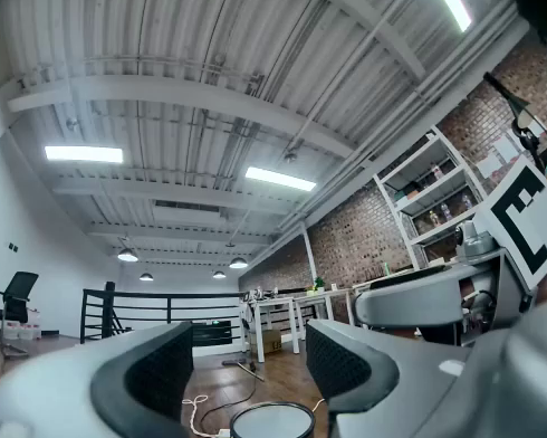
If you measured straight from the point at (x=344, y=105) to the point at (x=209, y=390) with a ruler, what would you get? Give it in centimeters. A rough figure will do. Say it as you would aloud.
Three hundred fifty-eight centimetres
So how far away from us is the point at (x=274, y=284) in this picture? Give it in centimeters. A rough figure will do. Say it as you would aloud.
Five hundred seven centimetres
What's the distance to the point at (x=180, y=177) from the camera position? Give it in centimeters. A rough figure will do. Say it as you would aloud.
Two hundred seventy-two centimetres
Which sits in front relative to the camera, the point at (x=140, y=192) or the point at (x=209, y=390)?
The point at (x=209, y=390)
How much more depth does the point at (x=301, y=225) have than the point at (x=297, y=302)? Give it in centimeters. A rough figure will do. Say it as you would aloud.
One hundred thirty-seven centimetres
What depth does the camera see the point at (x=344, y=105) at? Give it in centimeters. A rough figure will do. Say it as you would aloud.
Two hundred twenty centimetres
